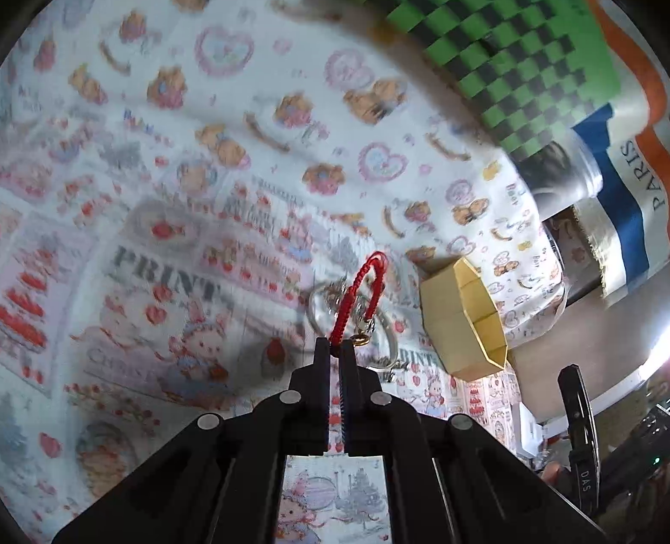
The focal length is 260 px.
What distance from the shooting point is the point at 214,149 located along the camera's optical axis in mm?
155

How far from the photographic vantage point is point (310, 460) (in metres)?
0.100

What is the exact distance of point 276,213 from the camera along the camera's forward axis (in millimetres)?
169

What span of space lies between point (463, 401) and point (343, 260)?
0.176m

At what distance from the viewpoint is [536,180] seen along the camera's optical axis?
21.1 centimetres

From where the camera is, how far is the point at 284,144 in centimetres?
15.8

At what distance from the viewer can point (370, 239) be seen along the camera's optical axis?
22.8cm

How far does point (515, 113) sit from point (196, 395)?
222 mm

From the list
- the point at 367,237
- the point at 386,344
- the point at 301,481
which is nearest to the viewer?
the point at 301,481

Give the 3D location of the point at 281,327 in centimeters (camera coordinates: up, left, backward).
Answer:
(-2.8, 2.7, -12.9)

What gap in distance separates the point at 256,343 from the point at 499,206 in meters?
0.228

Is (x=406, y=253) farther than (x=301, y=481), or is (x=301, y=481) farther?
(x=406, y=253)

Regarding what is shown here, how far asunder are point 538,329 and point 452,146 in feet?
1.479

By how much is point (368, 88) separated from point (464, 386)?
10.42 inches

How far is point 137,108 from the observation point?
0.113 metres

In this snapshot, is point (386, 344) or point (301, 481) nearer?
point (301, 481)

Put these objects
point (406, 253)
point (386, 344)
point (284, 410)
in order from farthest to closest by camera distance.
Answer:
point (406, 253), point (386, 344), point (284, 410)

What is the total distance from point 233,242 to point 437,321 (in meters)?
0.171

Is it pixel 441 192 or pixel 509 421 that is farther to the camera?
pixel 509 421

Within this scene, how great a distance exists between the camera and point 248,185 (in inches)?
6.43

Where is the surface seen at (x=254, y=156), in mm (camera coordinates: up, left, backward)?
(80, 55, -163)

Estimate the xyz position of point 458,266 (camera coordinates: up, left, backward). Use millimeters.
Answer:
(7, -136, -269)

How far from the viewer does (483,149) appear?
0.156 metres
